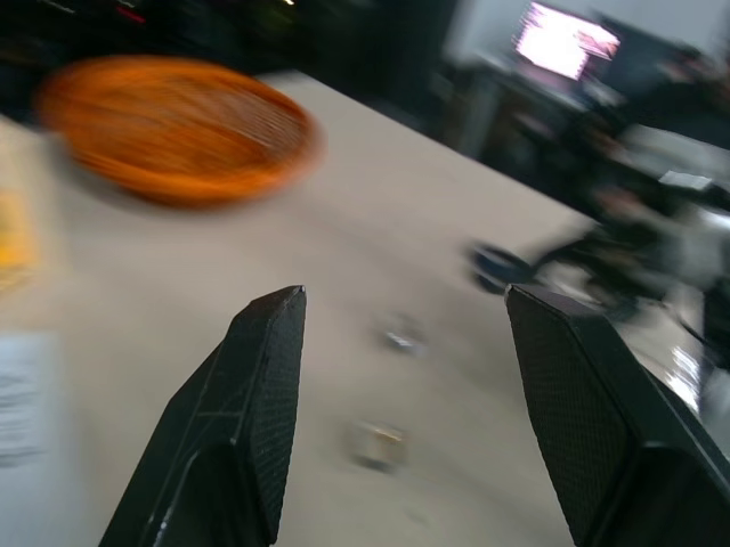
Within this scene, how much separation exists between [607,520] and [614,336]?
0.088ft

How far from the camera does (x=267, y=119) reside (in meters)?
0.588

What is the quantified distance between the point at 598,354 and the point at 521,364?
0.035 meters

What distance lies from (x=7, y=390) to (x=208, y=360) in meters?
0.313

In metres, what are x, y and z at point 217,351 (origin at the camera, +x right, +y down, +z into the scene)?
(-0.024, 0.012, 0.072)

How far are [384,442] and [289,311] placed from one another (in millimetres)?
268

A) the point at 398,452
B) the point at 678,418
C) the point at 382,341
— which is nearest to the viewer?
the point at 678,418

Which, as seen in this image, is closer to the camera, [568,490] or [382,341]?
[568,490]

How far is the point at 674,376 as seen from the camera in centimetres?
47.2

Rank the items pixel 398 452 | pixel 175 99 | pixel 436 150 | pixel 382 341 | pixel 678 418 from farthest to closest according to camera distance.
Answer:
pixel 436 150 > pixel 175 99 > pixel 382 341 > pixel 398 452 > pixel 678 418

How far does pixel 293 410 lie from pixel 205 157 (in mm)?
516

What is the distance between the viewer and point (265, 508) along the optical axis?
6.5 centimetres

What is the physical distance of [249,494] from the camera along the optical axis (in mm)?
62

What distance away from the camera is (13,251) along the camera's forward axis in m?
0.331

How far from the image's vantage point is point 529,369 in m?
0.095

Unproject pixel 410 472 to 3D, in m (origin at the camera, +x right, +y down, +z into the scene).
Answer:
(0.031, 0.139, 0.312)

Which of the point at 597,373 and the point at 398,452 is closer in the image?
the point at 597,373

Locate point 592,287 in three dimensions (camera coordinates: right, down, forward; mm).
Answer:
(186, 11, 366)

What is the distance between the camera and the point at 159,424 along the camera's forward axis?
0.063m

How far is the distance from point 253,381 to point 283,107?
1.880 feet

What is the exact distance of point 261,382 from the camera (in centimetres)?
6.6

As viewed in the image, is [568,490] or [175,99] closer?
[568,490]

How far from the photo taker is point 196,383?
67 millimetres
